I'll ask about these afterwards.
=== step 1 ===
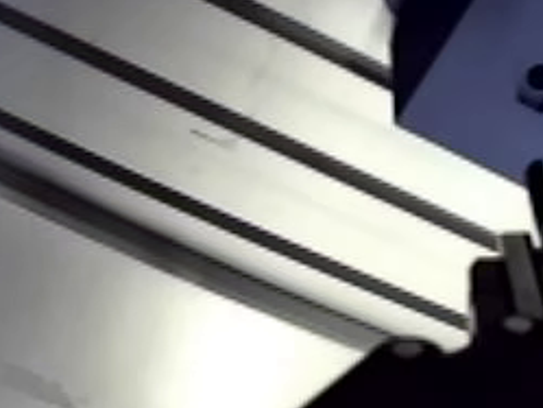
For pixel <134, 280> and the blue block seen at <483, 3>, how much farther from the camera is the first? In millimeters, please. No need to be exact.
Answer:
149
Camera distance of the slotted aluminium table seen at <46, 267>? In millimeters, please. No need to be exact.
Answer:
402
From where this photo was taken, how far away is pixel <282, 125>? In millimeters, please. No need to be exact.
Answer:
363
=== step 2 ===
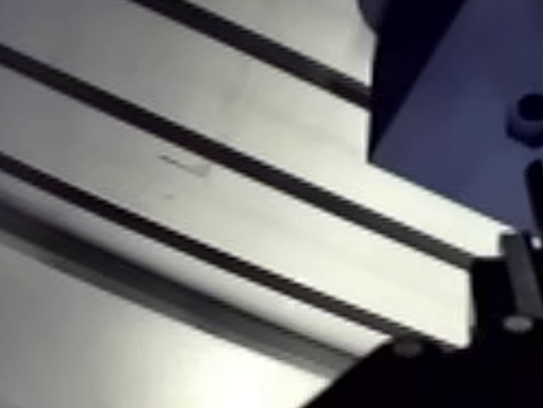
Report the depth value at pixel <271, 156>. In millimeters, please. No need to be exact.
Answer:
334
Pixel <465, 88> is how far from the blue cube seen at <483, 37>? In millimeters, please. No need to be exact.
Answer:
16
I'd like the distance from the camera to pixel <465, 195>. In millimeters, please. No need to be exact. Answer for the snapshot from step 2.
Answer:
251
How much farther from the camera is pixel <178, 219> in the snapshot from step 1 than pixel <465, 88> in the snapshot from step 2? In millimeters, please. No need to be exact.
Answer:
167
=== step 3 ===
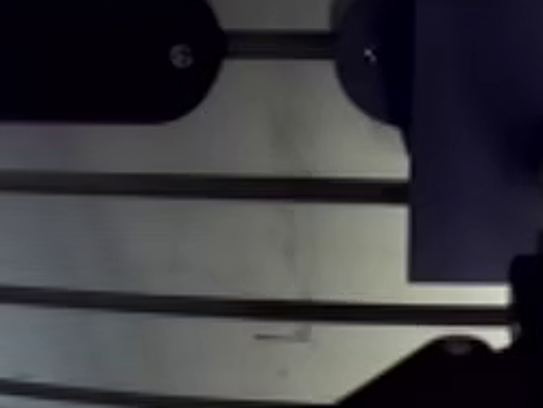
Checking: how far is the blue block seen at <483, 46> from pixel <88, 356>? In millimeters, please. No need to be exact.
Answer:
218
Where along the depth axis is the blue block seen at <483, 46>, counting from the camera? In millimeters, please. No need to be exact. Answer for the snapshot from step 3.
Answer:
171
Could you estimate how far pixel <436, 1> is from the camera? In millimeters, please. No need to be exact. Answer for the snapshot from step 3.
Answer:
169
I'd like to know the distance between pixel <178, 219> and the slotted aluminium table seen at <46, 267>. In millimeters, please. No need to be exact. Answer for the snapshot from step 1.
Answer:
71
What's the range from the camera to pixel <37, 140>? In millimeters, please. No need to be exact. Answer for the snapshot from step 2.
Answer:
344
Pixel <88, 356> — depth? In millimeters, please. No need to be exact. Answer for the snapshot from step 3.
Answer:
328
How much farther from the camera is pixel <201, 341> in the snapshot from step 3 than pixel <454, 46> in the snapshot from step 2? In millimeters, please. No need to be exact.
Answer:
90
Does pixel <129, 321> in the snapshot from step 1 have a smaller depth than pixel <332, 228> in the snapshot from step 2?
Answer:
No.
